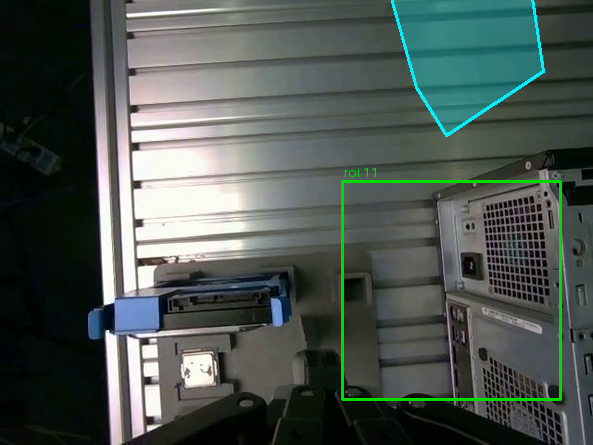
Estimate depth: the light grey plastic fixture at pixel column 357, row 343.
About 14.4 inches
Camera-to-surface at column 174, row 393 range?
About 13.7 inches
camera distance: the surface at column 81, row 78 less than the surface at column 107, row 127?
No
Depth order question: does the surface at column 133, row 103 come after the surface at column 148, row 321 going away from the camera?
Yes
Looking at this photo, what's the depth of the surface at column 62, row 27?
About 48.6 inches
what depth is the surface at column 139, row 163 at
About 14.9 inches
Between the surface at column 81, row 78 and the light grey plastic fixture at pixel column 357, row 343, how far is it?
About 52.0 inches
